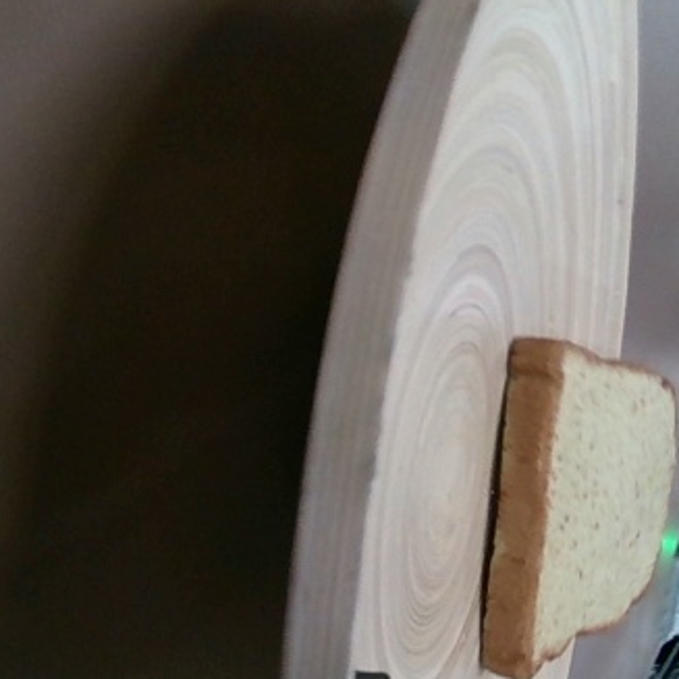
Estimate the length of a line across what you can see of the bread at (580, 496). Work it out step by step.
Real span ≈ 9.9 cm
Edges: (563, 652), (597, 355)
Apparent span = √((597 - 563)² + (652 - 355)²) = 299 px
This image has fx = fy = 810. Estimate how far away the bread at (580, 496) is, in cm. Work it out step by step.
Distance = focal length · real span / apparent span = 810 · 9.9 / 299 = 26.8 cm
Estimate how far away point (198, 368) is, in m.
0.17
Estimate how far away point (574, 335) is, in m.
0.29
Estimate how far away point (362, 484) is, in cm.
9.3
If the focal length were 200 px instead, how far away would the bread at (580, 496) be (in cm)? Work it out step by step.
Distance = focal length · real span / apparent span = 200 · 9.9 / 299 = 6.6 cm
